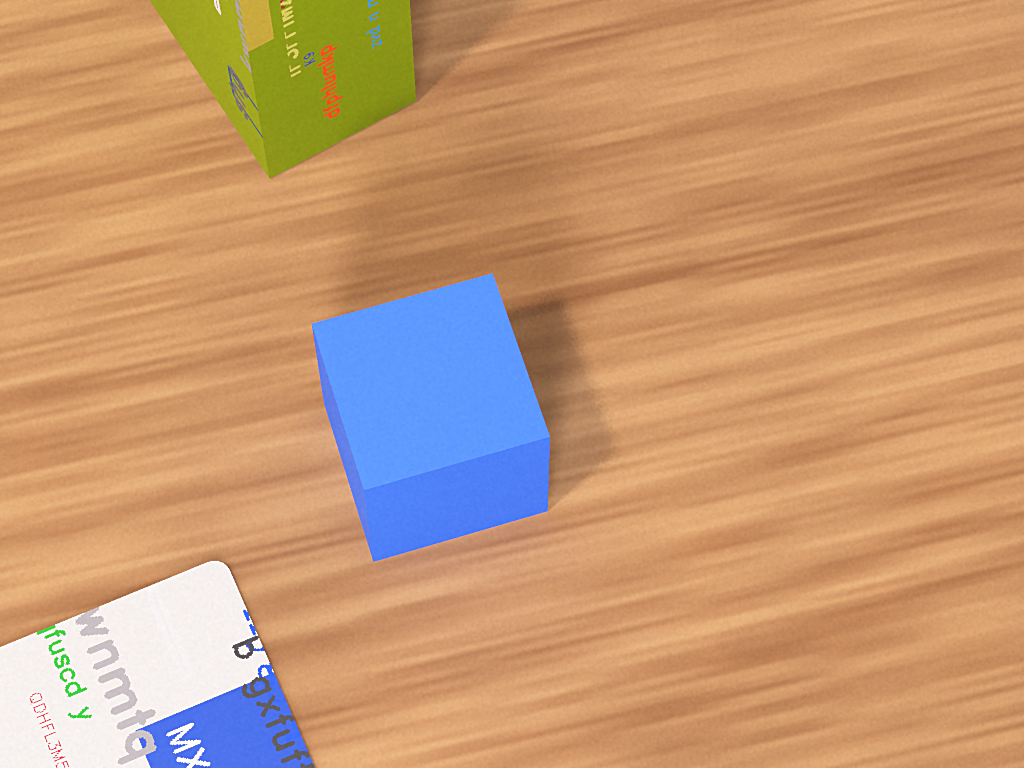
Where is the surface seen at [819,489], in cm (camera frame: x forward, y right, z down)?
(50.4, 5.9, 2.0)

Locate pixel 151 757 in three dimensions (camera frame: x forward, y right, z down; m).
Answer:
(0.480, -0.066, 0.069)

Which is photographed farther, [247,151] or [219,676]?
[247,151]

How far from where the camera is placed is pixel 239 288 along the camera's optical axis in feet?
1.716

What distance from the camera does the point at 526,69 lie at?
21.46 inches

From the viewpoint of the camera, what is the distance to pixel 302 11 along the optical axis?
489 millimetres

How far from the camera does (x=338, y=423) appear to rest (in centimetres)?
48.5

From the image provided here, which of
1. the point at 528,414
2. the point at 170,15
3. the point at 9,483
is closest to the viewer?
the point at 528,414

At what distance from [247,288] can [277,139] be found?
0.030 meters

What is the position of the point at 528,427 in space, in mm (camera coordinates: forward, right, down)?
(471, 3, 8)

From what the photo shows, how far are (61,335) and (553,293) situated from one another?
0.098 meters

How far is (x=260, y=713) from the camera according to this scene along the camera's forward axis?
1.588 ft

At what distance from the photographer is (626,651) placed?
49.0 cm

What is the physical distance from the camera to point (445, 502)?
483 millimetres

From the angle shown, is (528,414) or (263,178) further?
(263,178)

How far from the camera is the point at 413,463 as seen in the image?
0.468m

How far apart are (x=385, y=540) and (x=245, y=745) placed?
0.046m

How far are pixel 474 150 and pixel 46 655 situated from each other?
13.6 centimetres

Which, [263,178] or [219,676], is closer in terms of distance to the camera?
[219,676]

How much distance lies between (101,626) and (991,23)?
0.224 meters

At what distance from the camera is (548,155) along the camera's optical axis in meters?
0.536

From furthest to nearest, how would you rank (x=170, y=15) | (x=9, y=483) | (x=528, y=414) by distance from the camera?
(x=170, y=15)
(x=9, y=483)
(x=528, y=414)

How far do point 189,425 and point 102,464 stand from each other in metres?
0.018
